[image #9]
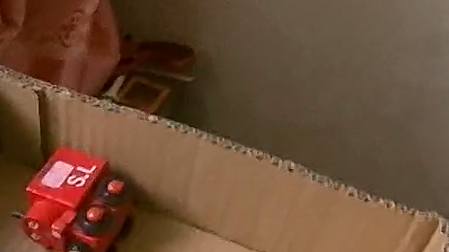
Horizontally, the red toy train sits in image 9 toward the left.
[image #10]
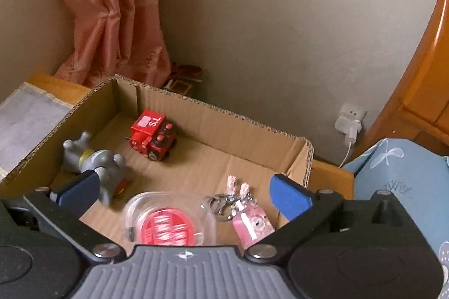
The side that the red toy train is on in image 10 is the left.
